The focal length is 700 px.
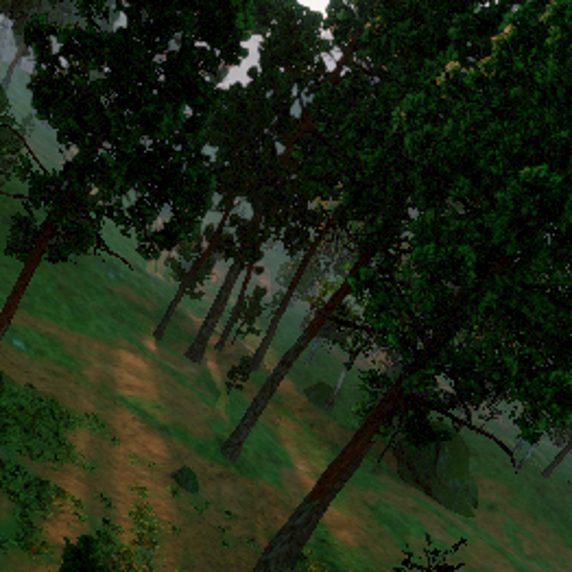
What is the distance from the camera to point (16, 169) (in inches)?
878

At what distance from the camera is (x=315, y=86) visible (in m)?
60.4

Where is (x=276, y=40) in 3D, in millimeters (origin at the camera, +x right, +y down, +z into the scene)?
(-1293, -15964, 51806)

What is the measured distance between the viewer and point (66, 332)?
45.4m

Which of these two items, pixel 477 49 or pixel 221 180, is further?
pixel 221 180

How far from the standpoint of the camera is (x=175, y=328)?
63.0m

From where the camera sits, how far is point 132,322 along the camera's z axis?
56.3 meters

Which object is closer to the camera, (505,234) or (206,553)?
(505,234)

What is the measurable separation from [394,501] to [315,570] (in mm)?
17002

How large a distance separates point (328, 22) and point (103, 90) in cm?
4036

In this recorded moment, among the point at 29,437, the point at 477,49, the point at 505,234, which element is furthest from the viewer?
the point at 477,49

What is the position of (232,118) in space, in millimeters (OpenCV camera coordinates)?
(-4303, -11380, 52876)

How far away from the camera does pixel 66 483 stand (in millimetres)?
30233

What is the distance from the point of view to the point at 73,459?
32.4m

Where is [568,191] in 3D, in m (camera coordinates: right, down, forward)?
(6.89, -2.12, 20.22)

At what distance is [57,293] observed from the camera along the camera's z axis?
49645 millimetres

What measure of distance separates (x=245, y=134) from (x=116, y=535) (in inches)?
1354

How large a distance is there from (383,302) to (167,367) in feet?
100

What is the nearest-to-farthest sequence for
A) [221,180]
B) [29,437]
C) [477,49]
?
1. [29,437]
2. [477,49]
3. [221,180]

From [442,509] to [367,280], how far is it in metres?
39.4

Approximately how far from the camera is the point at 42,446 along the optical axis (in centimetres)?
3174

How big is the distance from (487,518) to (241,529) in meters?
31.2
